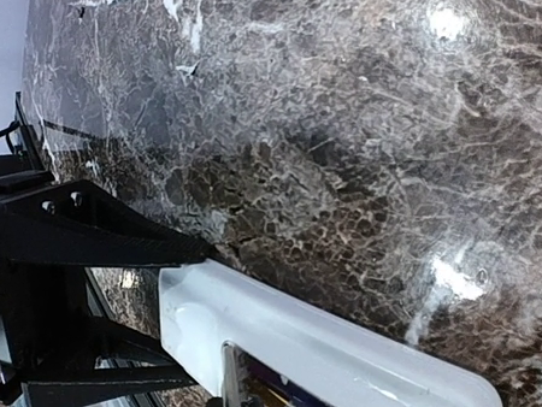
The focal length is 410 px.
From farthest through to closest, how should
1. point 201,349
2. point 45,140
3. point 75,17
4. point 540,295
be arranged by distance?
1. point 45,140
2. point 75,17
3. point 201,349
4. point 540,295

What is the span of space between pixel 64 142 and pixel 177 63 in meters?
0.208

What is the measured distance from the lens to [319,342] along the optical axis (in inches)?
3.85

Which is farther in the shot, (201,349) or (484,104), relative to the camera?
(201,349)

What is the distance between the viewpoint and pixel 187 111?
16.2 centimetres

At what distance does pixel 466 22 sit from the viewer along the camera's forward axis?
0.249ft

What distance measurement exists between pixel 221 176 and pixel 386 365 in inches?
3.54

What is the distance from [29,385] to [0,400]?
0.088ft

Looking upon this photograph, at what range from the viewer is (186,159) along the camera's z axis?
0.166m

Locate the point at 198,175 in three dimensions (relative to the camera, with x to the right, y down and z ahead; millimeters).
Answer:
(-29, -11, 160)

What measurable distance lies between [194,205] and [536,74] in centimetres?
13.1

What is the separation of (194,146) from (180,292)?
0.057m

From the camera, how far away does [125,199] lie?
220 mm

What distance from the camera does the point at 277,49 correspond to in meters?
0.120

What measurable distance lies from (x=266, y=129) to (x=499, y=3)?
7.8 cm

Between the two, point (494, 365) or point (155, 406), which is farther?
point (155, 406)

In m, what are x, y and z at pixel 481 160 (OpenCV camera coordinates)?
(0.044, -0.009, 0.079)

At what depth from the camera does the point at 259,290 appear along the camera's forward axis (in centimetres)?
12.5

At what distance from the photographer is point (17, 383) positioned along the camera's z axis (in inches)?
5.75

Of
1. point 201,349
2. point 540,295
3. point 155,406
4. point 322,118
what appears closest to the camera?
point 540,295

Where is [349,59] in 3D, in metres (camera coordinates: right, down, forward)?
(0.021, -0.037, 0.101)

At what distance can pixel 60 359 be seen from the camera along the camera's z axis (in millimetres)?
159
